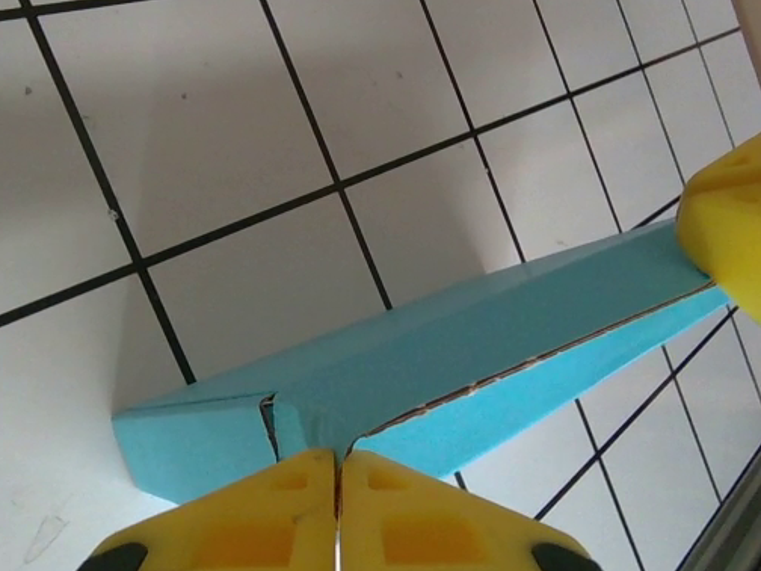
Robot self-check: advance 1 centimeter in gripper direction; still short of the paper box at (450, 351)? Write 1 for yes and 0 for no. 1
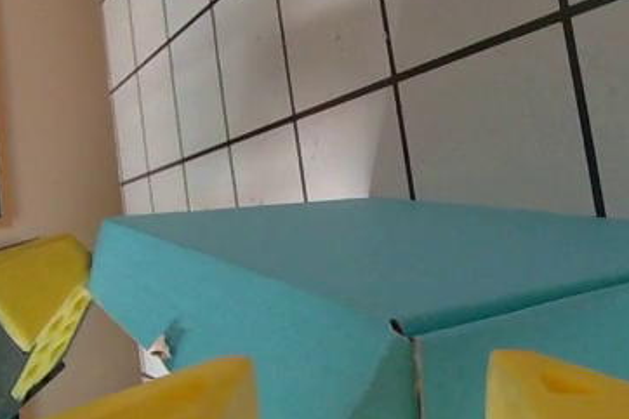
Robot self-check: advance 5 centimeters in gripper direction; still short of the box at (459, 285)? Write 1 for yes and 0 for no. 0
